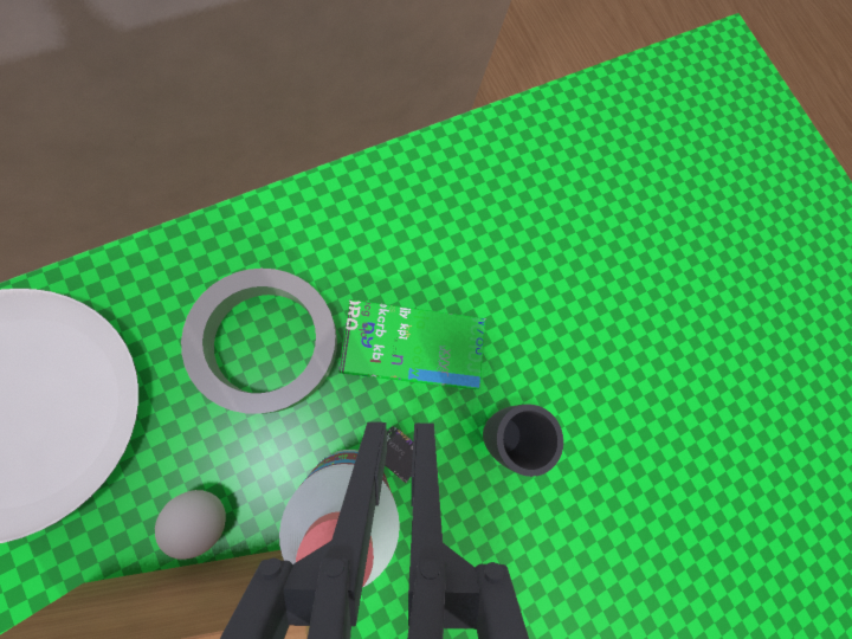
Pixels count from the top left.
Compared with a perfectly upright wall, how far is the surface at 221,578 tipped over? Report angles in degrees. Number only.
0
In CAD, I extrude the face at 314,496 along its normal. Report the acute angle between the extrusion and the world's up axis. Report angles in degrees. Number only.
62
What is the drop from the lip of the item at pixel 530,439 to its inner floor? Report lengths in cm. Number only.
5.4
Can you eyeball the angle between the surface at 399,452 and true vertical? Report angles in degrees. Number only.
90
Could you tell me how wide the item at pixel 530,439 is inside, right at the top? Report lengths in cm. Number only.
3.7
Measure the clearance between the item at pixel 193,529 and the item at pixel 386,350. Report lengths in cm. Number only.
11.3
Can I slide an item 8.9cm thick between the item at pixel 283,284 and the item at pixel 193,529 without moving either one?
no
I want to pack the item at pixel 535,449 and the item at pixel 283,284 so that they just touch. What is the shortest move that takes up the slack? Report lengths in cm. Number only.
12.1
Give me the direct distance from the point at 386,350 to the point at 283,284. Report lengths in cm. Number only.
8.9
